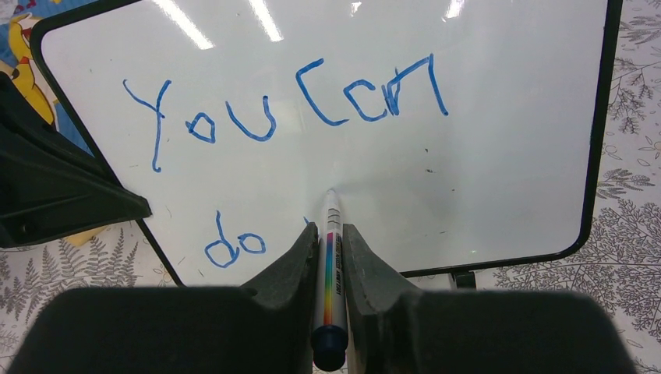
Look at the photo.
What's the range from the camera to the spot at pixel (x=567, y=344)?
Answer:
Approx. 3.0 cm
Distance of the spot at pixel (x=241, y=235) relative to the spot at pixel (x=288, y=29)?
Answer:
Approx. 14.3 cm
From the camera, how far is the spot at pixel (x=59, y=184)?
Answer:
Approx. 21.5 cm
